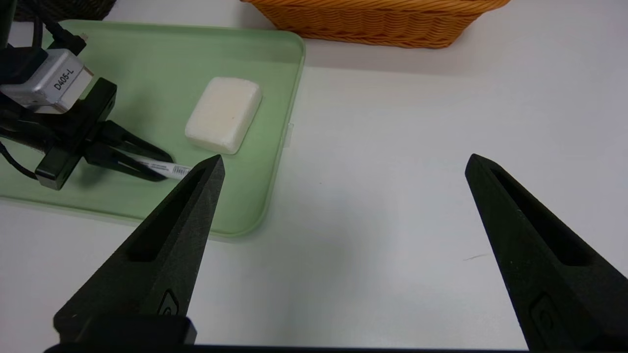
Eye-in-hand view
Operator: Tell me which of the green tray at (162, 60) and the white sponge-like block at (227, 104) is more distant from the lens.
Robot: The green tray.
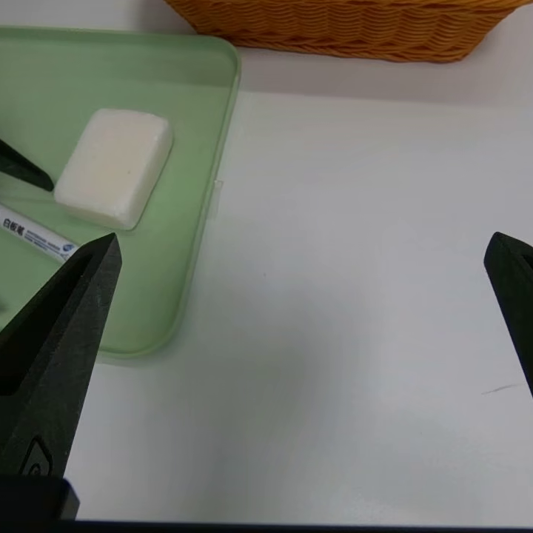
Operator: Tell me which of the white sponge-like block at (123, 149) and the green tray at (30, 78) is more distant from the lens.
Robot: The green tray.
